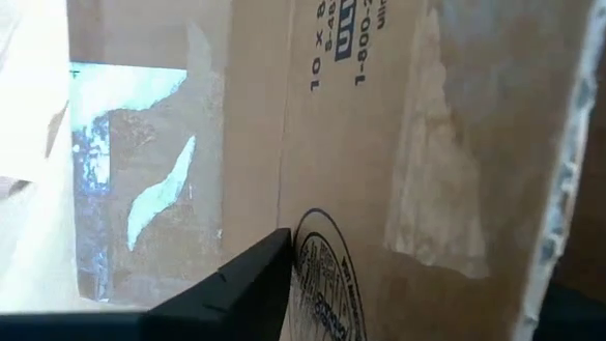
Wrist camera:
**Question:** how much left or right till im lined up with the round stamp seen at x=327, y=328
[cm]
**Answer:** Left: 1.1 cm.

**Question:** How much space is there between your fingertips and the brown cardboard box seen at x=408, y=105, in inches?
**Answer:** 2.2 in.

